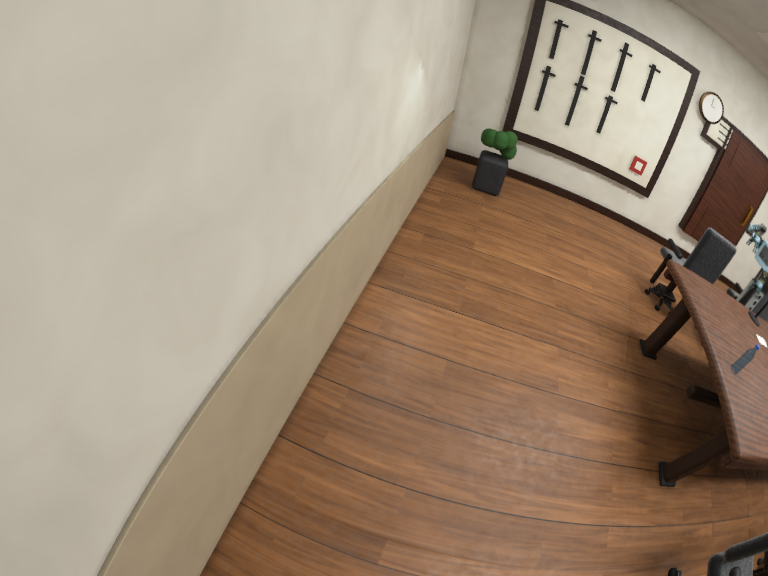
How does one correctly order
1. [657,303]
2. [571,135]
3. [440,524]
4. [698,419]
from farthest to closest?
[571,135] > [657,303] > [698,419] > [440,524]

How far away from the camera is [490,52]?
9.782 feet

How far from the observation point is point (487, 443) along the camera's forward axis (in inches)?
55.40

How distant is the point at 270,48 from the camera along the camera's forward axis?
517 millimetres

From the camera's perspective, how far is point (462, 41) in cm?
264.4

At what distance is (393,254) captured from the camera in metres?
2.388

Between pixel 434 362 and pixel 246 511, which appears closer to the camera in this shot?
pixel 246 511

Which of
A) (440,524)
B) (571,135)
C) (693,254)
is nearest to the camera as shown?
(440,524)

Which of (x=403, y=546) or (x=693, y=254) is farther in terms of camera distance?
(x=693, y=254)

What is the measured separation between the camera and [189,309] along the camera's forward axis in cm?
60.2

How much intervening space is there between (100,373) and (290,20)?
2.757 ft

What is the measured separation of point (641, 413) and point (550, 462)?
93.5 cm

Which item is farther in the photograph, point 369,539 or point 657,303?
point 657,303

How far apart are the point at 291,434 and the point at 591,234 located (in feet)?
12.317

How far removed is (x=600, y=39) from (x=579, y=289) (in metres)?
3.081

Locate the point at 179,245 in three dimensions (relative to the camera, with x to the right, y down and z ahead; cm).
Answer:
(-40.2, -8.4, 52.0)

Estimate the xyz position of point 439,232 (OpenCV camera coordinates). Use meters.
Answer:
(0.488, -0.488, 2.688)

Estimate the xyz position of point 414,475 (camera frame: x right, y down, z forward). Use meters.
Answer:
(0.142, 0.871, 1.269)

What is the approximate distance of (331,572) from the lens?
90.1 cm

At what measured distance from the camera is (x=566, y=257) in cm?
272.1

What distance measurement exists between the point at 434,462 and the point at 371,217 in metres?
1.320

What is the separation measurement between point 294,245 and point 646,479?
2361mm

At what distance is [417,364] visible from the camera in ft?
5.636
